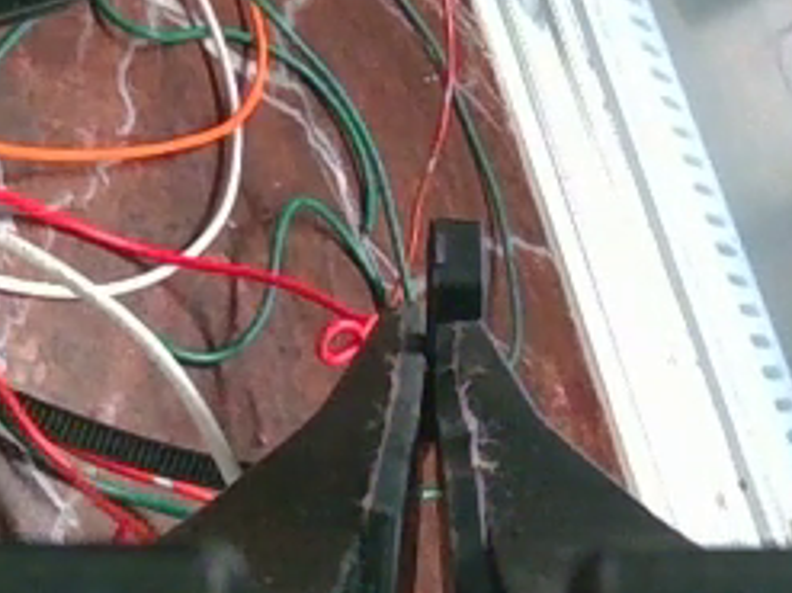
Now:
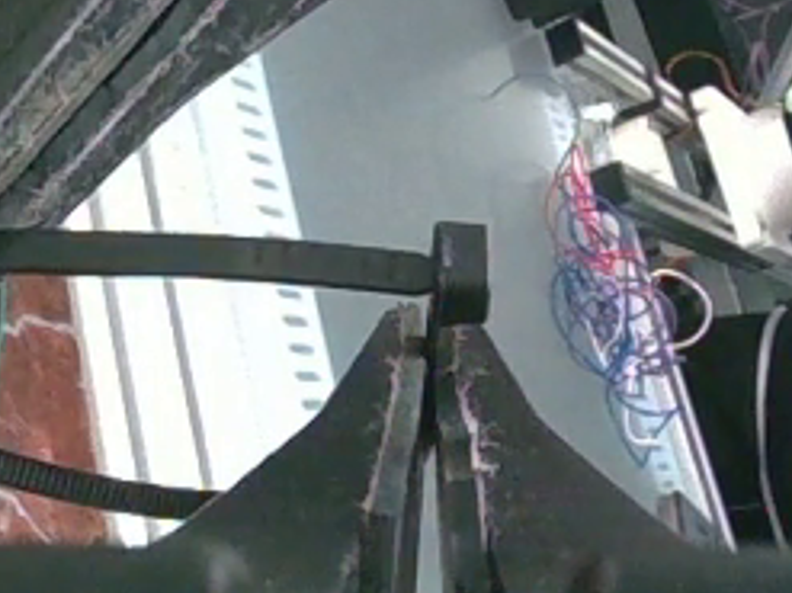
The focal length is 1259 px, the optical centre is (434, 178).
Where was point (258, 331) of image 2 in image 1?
[695, 261]
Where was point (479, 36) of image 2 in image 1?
out of view
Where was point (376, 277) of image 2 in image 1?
moved
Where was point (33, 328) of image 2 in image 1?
[516, 251]
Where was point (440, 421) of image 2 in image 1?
on the gripper
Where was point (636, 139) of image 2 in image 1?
out of view
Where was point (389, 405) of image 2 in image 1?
on the gripper
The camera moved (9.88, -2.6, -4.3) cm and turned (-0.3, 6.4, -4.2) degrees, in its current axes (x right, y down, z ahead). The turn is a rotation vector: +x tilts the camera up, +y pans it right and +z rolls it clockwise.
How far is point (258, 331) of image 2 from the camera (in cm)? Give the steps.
In image 1: (695, 261)
Lens distortion: small
Without the rotation = (695, 261) rotated by (0.3, -6.4, 4.2) degrees = (545, 267)
Parallax in x = 545 - 258 = 287 px
Pixels from centre = 545 - 434 = 111 px
Depth = (focal length * move right - pixels from centre * move ahead) / parallax = (1259 * 9.88 - 111 * (-4.3)) / 287 = (12438.92 - (-477.3)) / 287 = 12916.22 / 287 = 45.0 cm
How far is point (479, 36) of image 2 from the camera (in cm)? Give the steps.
In image 1: out of view, so can't triangulate
Estimated depth ≈ 76.0 cm
